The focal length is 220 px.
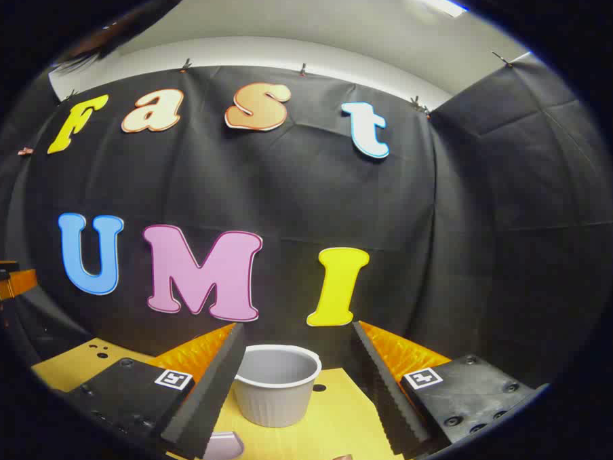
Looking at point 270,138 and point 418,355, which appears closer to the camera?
point 418,355

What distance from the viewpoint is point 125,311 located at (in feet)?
1.582

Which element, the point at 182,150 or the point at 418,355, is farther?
the point at 182,150

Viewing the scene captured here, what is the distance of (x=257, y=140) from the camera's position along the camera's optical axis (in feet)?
1.892

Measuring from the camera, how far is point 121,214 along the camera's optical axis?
463mm

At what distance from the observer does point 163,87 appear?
1.595 ft

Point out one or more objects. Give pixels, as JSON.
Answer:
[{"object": "white ribbed garbage bin", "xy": [276, 384]}]

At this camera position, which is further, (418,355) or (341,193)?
(341,193)

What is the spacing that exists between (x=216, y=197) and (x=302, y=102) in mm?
454

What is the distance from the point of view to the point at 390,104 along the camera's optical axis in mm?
713

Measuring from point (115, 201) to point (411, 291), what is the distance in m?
1.069

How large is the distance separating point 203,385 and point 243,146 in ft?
2.099

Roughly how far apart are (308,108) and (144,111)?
1.864ft

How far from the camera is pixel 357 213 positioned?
2.168ft

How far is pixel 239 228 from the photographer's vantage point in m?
0.584

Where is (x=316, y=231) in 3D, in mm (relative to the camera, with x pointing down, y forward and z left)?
(6, 630, -29)

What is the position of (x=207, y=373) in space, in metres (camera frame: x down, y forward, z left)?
(0.077, 0.073, 0.046)

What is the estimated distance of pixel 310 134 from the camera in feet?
2.017
